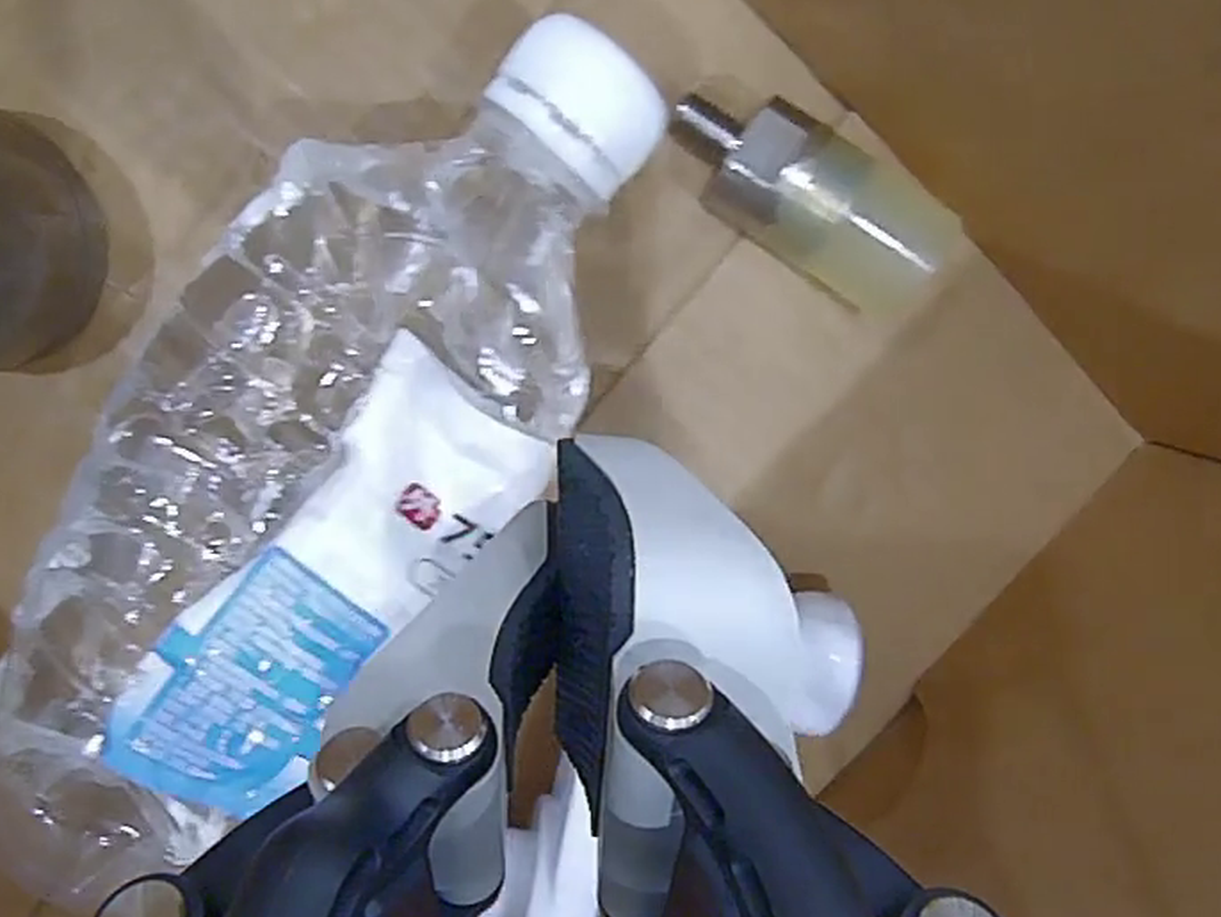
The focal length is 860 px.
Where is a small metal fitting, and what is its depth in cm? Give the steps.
Position in the image: (819, 203)
Edges: (679, 103), (931, 277)
Apparent span = √((931 − 679)² + (277 − 103)²) = 306 px
Actual span ≈ 6.2 cm
Distance from the camera = focal length × actual span ÷ apparent span = 860 × 6.2 ÷ 306 = 17.4 cm
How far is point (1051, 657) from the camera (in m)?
0.19
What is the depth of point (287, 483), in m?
0.14
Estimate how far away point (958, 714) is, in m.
0.20
